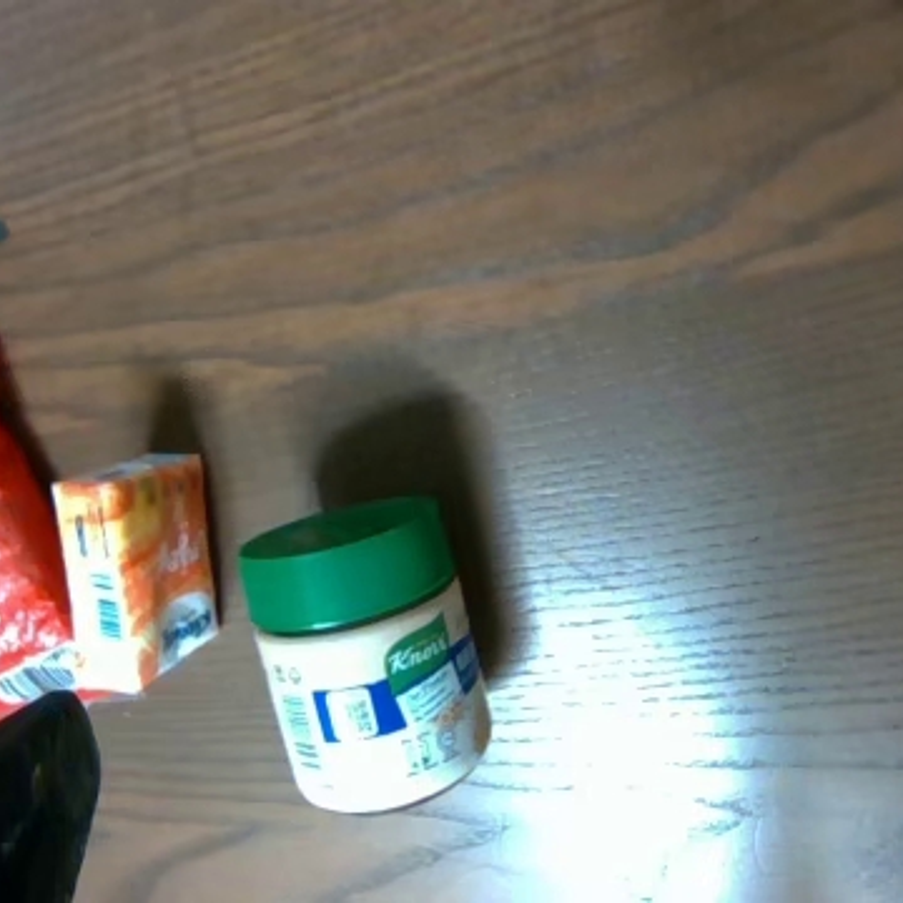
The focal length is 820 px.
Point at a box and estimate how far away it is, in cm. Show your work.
Position in the image: (131, 510)
Edge pixels: (68, 583), (209, 564)
Size in the image = √((209 − 68)² + (583 − 564)²) = 142 px
Actual size ≈ 4.9 cm
Depth = focal length × actual size ÷ size in the image = 820 × 4.9 ÷ 142 = 28.3 cm
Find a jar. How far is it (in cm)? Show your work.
Position in the image: (349, 578)
Edge pixels: (269, 683), (466, 633)
Size in the image = √((466 − 269)² + (683 − 633)²) = 203 px
Actual size ≈ 6.0 cm
Depth = focal length × actual size ÷ size in the image = 820 × 6.0 ÷ 203 = 24.2 cm
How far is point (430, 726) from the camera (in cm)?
23.6
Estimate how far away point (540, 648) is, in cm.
28.5
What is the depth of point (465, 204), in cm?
26.1
